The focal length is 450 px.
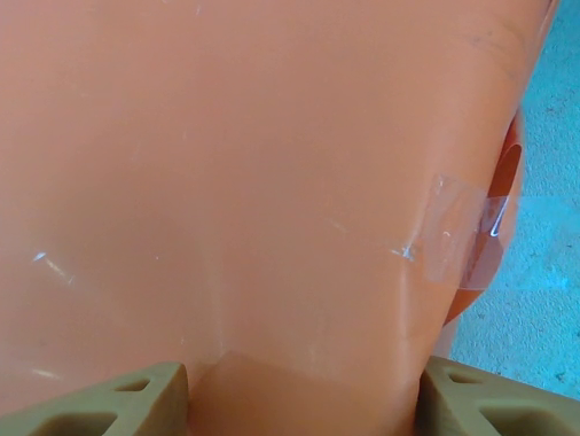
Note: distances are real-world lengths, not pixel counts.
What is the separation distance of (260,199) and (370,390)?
42 millimetres

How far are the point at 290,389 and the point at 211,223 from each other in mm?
38

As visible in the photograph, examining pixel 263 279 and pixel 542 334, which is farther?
pixel 542 334

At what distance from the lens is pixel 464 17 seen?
8.1cm

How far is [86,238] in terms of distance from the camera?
0.11m

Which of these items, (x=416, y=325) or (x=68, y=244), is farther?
(x=68, y=244)

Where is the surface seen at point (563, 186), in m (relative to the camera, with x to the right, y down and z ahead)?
(0.087, -0.010, 0.140)

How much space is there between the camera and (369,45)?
0.09 m

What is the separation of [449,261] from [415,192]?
13 mm

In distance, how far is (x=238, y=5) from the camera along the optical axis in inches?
4.08

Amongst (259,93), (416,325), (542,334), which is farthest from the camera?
(542,334)

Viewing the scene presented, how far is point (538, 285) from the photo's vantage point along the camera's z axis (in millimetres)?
137

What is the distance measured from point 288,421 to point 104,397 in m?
0.03

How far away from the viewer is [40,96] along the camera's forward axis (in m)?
0.12

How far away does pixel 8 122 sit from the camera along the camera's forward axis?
127 mm

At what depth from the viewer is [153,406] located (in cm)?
7.3

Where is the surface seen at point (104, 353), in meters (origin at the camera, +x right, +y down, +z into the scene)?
(-0.042, 0.031, 0.102)

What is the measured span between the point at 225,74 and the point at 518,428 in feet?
0.30

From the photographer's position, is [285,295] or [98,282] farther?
[98,282]

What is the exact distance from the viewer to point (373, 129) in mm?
85

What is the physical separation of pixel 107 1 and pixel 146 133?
0.142 feet

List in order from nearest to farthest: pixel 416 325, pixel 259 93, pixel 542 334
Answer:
pixel 416 325 → pixel 259 93 → pixel 542 334

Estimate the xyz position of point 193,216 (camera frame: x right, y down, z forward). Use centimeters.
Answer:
(-2.1, 0.0, 9.9)
